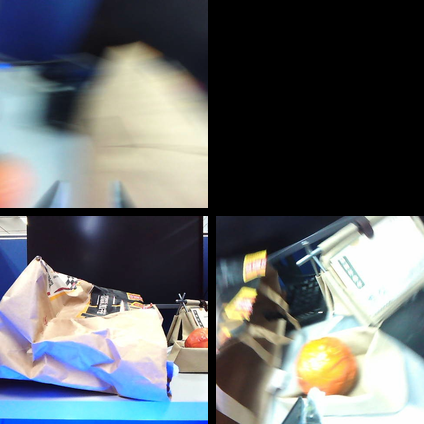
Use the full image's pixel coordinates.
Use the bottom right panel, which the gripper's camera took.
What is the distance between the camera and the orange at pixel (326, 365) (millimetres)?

Approximately 232 mm.

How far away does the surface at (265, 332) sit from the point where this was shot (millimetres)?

Approximately 338 mm.

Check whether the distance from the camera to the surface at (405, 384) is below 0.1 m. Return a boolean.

false

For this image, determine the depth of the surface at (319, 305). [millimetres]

425 mm, roughly.

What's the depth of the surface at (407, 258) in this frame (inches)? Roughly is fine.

The surface at (407, 258) sits about 13 in away.

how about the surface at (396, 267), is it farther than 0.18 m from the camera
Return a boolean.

true

